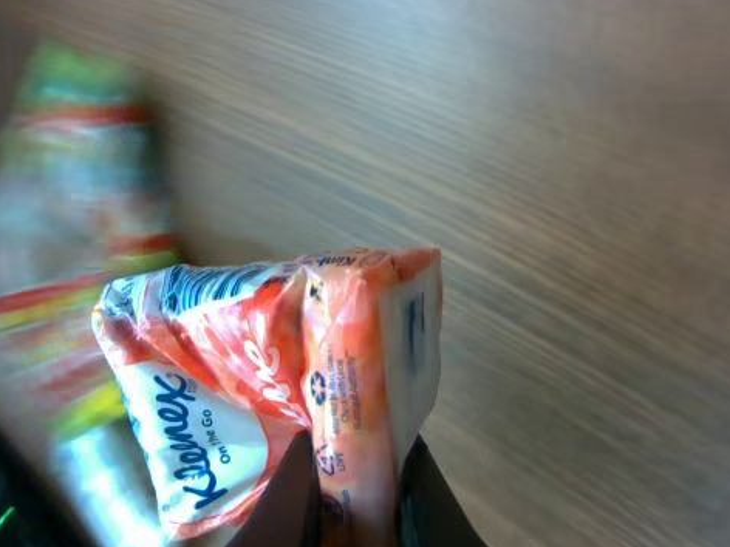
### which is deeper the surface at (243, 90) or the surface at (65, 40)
surface at (65, 40)

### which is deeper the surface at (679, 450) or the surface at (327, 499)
surface at (679, 450)

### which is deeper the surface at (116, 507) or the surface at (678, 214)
surface at (116, 507)

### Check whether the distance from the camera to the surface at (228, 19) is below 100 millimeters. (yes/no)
no

